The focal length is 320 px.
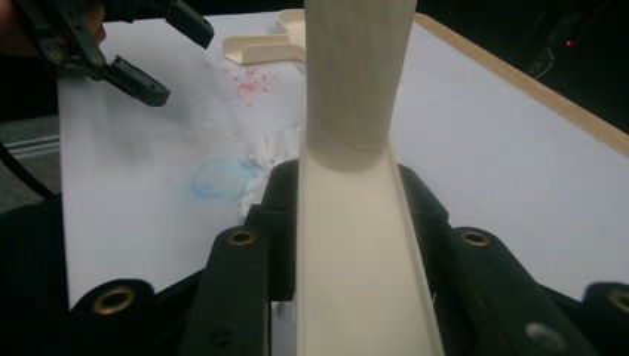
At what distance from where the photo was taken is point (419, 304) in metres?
0.067

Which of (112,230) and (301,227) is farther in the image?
(112,230)

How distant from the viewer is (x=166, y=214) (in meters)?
0.218

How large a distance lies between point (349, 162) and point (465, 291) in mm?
45

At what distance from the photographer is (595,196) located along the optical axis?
288 millimetres

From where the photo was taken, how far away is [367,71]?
0.253ft

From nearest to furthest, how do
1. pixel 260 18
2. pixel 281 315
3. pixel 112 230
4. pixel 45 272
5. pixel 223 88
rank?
1. pixel 281 315
2. pixel 112 230
3. pixel 45 272
4. pixel 223 88
5. pixel 260 18

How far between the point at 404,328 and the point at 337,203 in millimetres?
33

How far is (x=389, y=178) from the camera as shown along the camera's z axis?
90 millimetres

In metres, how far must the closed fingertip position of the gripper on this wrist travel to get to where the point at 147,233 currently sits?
0.151

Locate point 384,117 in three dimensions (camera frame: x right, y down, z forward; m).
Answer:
(0.020, -0.017, 0.090)

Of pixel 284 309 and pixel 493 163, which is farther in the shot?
pixel 493 163

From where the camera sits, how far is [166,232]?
0.684 ft

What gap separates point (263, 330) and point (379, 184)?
0.169 ft

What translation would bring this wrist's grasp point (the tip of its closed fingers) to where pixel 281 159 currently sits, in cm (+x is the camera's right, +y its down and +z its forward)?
(-3.5, -2.4, 15.2)

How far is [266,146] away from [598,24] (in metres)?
1.859

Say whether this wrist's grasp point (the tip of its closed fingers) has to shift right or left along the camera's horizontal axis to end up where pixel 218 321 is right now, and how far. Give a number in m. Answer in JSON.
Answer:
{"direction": "left", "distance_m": 0.024}

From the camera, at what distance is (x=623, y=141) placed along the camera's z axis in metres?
0.392

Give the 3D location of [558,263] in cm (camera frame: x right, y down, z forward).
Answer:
(17.8, 6.1, 23.2)

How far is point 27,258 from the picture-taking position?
24.1 cm

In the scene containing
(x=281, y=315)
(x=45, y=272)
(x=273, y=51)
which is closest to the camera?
(x=281, y=315)

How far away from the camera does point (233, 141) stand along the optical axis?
27.4cm

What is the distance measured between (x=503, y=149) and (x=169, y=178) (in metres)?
0.307

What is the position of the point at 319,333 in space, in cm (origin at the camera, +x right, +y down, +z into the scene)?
(0.1, 3.0, 6.3)

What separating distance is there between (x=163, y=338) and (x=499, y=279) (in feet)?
0.211

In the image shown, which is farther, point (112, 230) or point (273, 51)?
point (273, 51)

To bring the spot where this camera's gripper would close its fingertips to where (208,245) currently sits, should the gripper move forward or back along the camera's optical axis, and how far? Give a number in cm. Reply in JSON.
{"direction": "forward", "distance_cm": 9.4}
